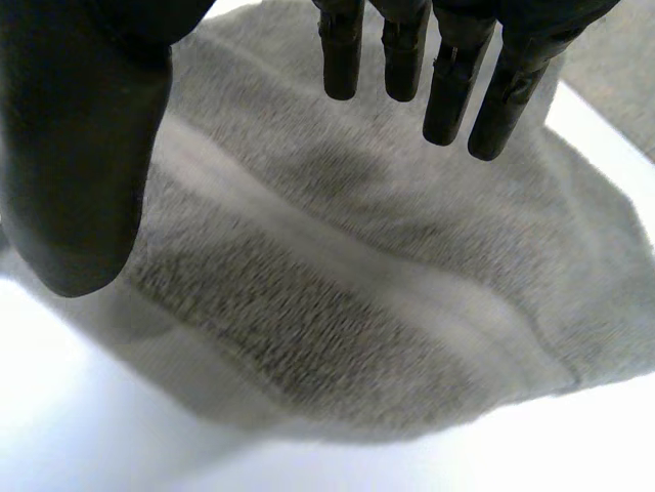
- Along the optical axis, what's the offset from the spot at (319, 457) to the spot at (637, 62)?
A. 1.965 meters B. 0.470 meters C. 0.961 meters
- B
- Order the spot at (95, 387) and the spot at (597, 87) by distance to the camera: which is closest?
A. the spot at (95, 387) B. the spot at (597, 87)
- A
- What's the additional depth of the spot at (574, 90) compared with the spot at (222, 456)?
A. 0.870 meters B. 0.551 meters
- B
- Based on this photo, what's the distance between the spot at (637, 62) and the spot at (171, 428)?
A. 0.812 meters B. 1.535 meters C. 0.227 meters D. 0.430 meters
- A
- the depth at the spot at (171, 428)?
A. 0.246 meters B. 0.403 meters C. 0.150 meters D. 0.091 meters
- C
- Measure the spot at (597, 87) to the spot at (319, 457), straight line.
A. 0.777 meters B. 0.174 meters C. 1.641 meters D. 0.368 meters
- A
